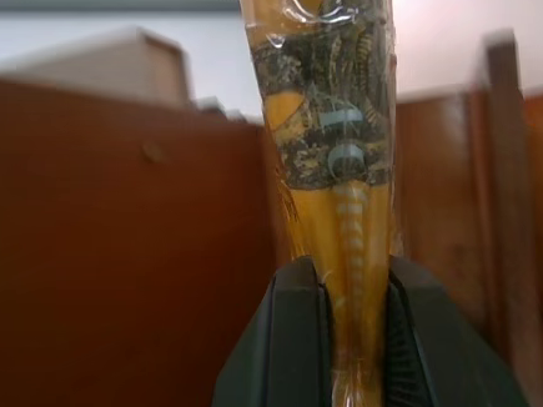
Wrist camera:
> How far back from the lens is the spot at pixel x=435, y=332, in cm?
6.7cm
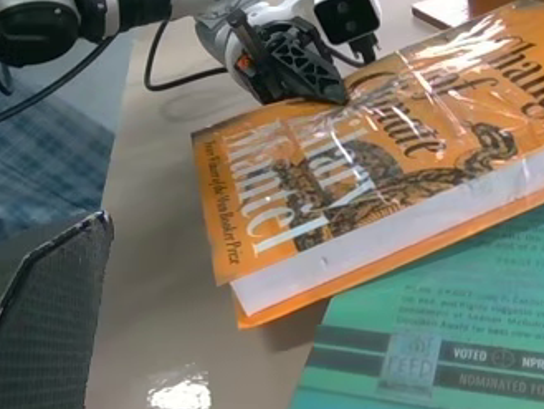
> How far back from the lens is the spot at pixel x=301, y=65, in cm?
41.0cm
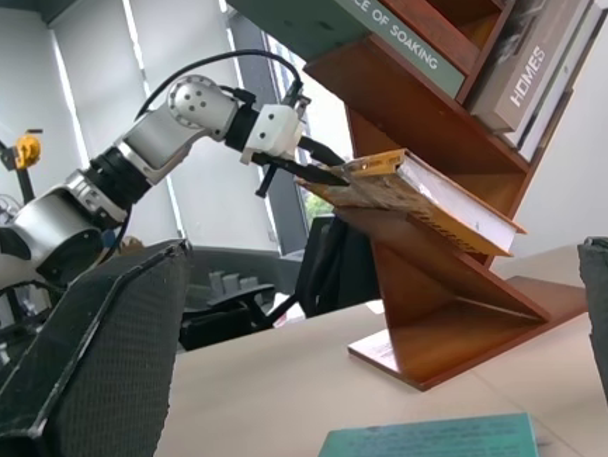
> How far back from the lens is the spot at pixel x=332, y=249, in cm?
109.3cm
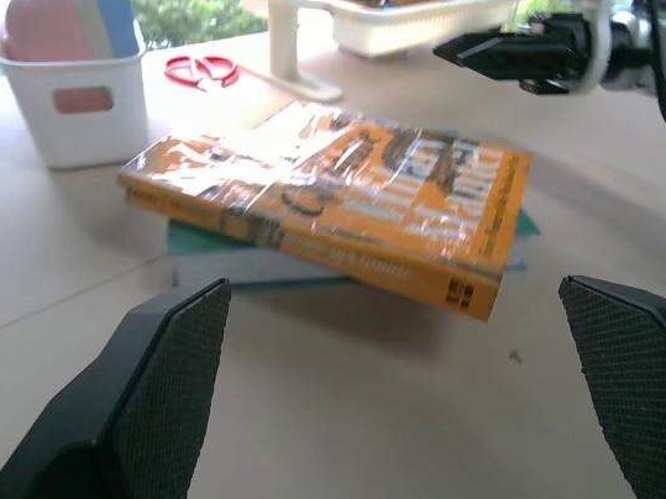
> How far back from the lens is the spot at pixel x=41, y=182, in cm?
43.2cm
